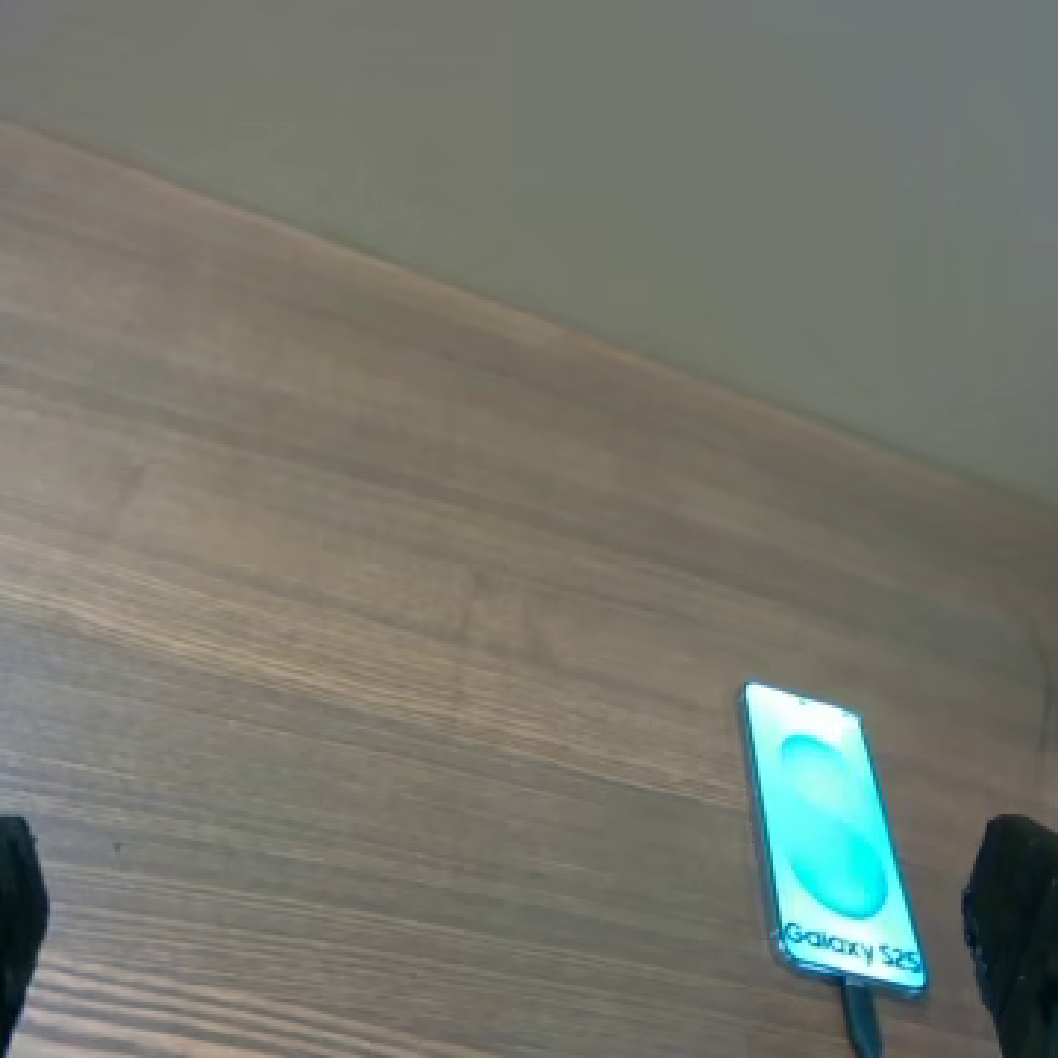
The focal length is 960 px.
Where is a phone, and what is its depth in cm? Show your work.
Pixel: (827, 853)
Edge pixels: (783, 693), (855, 981)
Size in pixels = √((855 − 783)² + (981 − 693)²) = 297 px
Physical size ≈ 14.0 cm
Depth = focal length × physical size ÷ size in pixels = 960 × 14.0 ÷ 297 = 45.3 cm
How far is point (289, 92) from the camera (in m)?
0.596
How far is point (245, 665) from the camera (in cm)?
38.3
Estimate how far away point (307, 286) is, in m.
0.603
